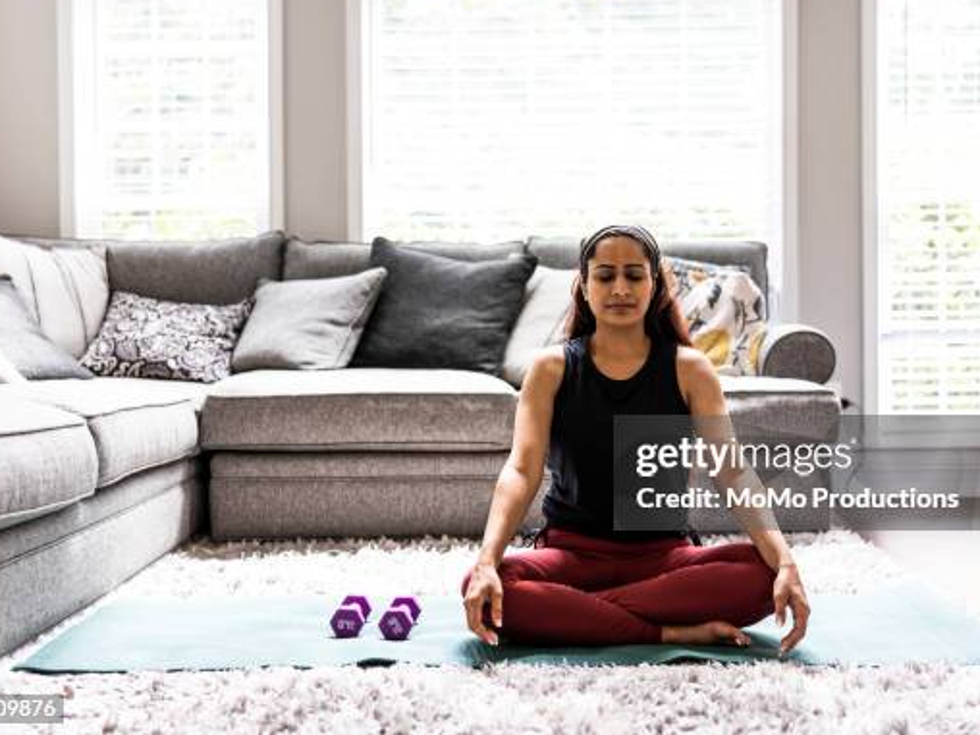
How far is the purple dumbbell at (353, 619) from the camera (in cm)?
207.2
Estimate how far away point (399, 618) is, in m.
2.059
